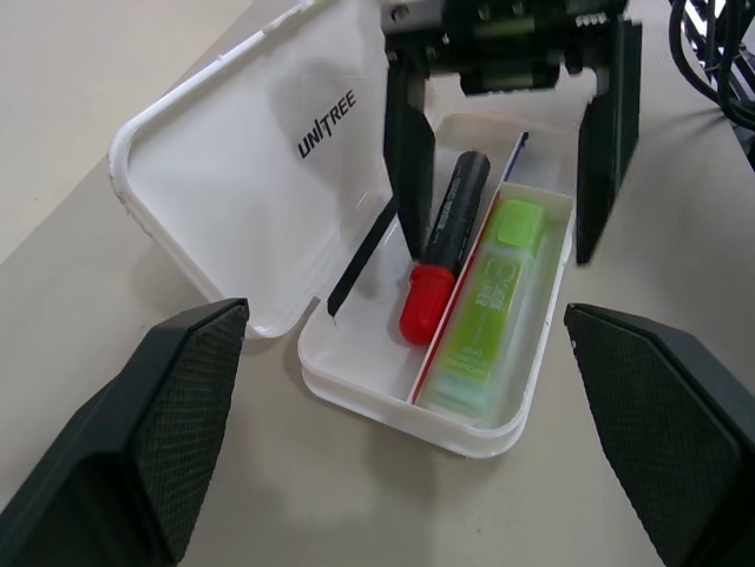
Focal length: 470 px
> What would you say the width of the pale green highlighter located at (463, 383) is?
Just about 0.024 m.
> Guess how far the black strip located at (381, 225) is from the lens.
The camera is 0.233 m from the black strip located at (381, 225).
